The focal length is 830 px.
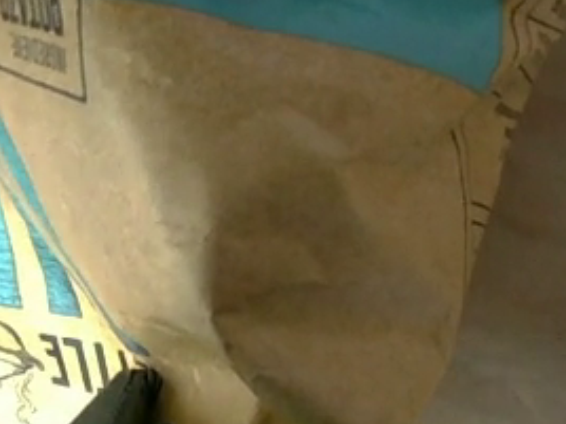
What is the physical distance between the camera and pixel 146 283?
10.0 cm

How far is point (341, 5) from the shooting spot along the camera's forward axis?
9.4cm

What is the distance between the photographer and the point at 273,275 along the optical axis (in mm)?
94

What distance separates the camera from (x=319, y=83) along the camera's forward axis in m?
0.093

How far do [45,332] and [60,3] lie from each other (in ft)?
0.210

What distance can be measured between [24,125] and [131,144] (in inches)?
1.14

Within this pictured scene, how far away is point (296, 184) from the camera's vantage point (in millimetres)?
93

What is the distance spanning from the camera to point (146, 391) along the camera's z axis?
0.408ft

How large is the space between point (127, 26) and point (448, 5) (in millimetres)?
36

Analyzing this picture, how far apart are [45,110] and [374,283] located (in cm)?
5.0

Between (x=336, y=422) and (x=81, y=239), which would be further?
(x=81, y=239)

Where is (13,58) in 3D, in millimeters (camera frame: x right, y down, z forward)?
(-38, -22, 115)

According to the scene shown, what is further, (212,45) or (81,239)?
(81,239)

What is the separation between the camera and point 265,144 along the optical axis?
0.304ft

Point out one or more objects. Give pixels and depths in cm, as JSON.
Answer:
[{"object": "crumpled bag", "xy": [258, 186], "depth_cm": 9.3}]

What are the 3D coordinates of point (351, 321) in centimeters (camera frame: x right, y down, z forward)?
(0.8, 1.3, 9.6)

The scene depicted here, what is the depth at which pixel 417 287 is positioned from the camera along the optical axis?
0.097 meters
